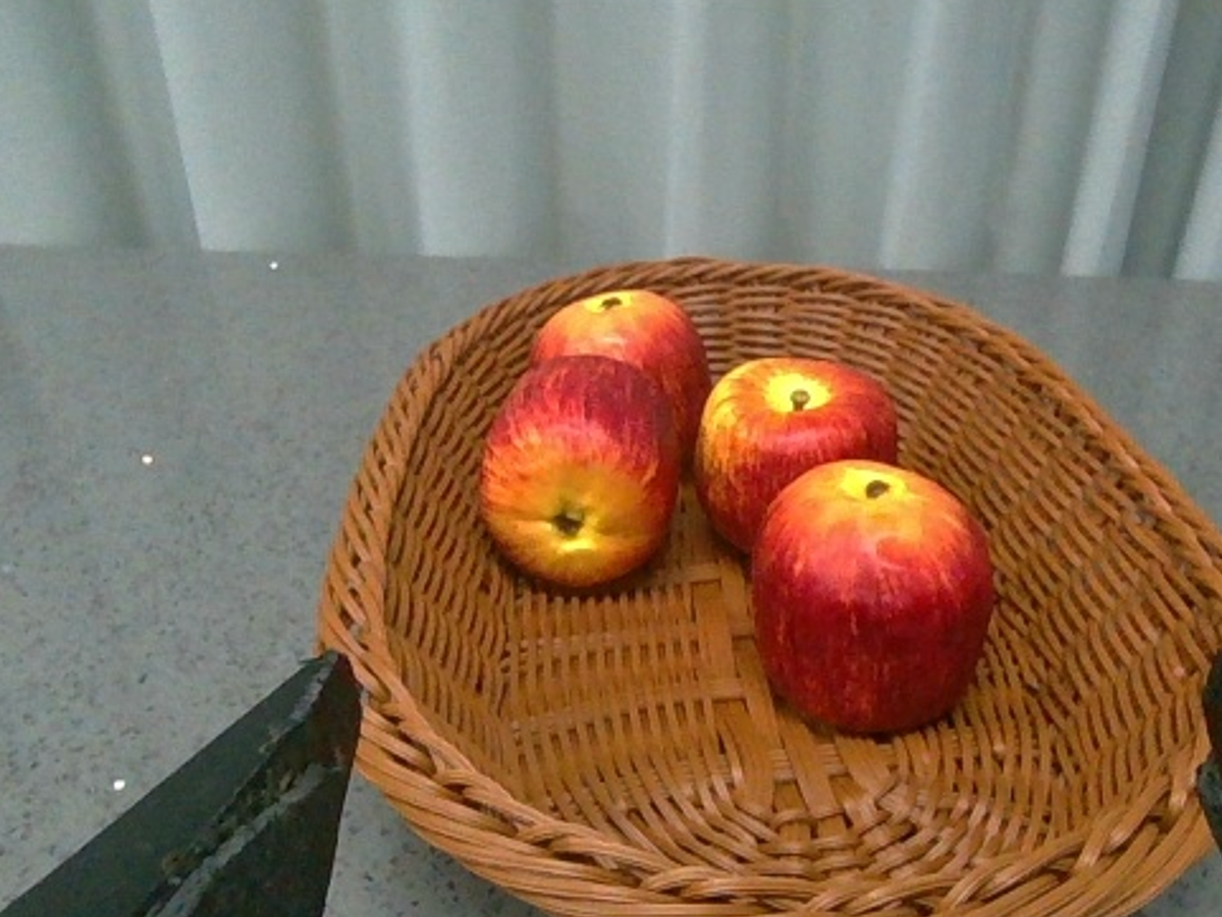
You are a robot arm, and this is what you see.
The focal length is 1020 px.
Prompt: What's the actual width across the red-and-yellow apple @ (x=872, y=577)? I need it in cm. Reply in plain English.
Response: It's about 6.5 centimeters across.

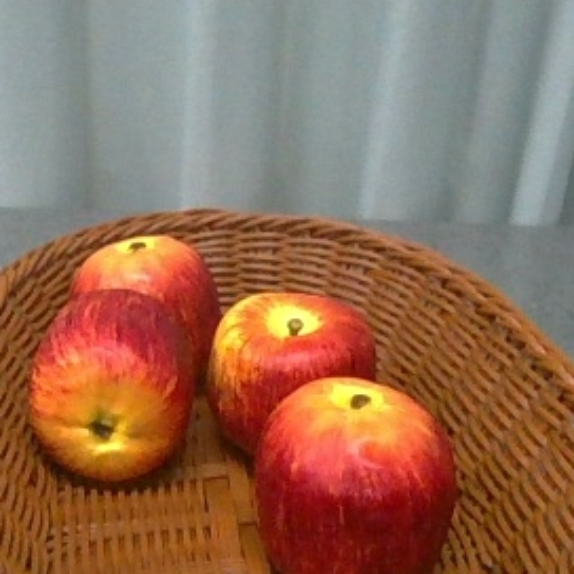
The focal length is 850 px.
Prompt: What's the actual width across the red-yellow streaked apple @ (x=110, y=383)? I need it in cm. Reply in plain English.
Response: It's about 6.2 centimeters across.

